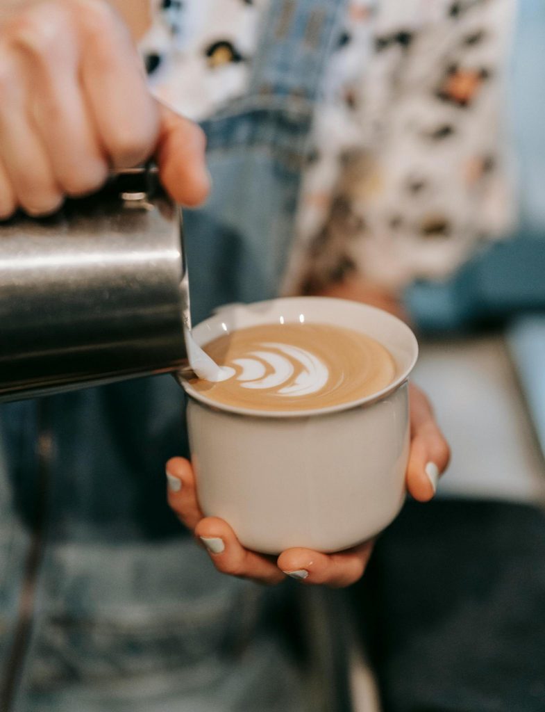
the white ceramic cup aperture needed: 0.09 meters
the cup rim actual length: 0.09 meters
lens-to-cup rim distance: 0.38 meters
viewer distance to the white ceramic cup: 0.39 meters
